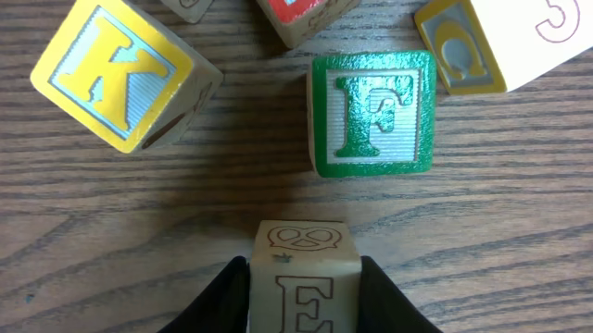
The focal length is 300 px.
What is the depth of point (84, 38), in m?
0.069
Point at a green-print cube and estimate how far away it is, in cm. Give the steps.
Position in the image: (372, 88)
Edge pixels: (309, 117), (434, 111)
Size in pixels = sqrt((434 - 309)^2 + (117 - 111)^2) = 125 px
Physical size ≈ 3.0 cm
Distance from the camera = focal length * physical size / size in pixels = 300 * 3.0 / 125 = 7.2 cm
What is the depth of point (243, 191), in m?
0.107
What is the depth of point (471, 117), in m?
0.102
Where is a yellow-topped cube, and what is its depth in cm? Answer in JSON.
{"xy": [120, 73], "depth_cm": 7.1}
